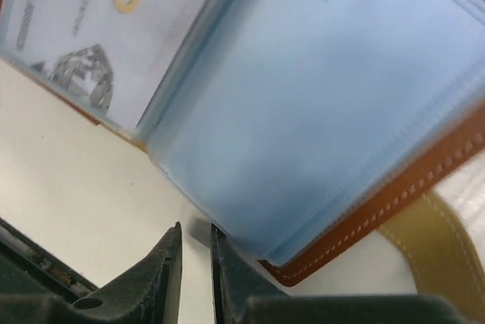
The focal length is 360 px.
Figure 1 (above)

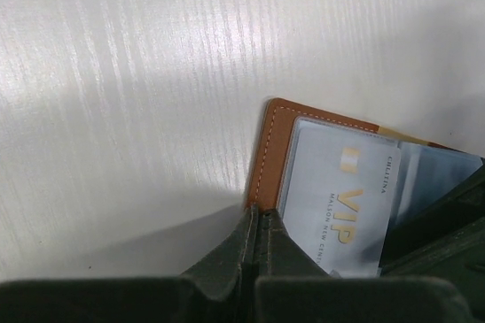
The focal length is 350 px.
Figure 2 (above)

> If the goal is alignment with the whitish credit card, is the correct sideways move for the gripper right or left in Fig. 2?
right
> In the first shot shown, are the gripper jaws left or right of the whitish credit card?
right
